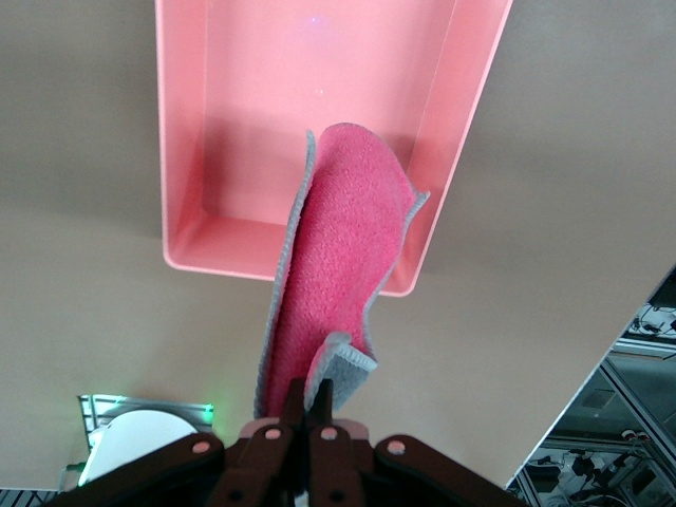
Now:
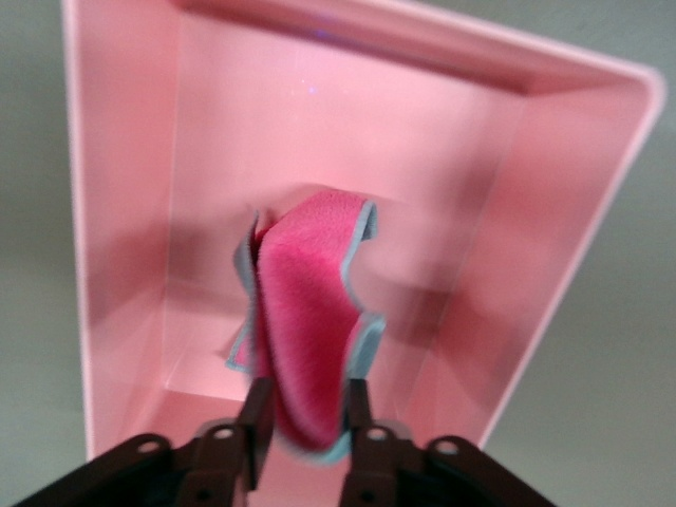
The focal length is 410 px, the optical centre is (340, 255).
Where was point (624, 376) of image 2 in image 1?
[561, 196]
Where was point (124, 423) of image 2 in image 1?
[182, 215]
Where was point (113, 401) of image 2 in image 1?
[177, 189]
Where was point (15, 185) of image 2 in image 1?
[91, 36]
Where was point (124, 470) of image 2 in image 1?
on the gripper
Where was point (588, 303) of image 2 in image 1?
[529, 130]
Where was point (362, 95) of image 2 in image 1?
out of view
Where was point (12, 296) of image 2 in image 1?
[90, 133]
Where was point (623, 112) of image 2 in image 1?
out of view
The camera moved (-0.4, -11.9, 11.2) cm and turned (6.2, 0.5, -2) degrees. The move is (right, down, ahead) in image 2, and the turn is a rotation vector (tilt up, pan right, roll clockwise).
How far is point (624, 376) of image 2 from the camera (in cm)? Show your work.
In image 1: (561, 196)
Lens distortion: small
Corrected for the turn = (561, 196) rotated by (-6.2, -0.5, 2) degrees = (556, 248)
Shift in y = 248 − 376 = -128 px
Pixels from centre = 248 − 255 = -7 px
Depth = (focal length × move down − pixels from centre × move ahead) / shift = (410 × (-11.9) − (-7) × 11.2) / (-128) = (-4879 − (-78.4)) / (-128) = -4800.6 / (-128) = 37.5 cm
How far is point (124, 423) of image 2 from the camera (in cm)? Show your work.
In image 1: (182, 215)
Lens distortion: small
Corrected for the turn = (182, 215) rotated by (-6.2, -0.5, 2) degrees = (179, 254)
Shift in y = 254 − 423 = -169 px
Pixels from centre = 254 − 255 = -1 px
Depth = (focal length × move down − pixels from centre × move ahead) / shift = (410 × (-11.9) − (-1) × 11.2) / (-169) = (-4879 − (-11.2)) / (-169) = -4867.8 / (-169) = 28.8 cm
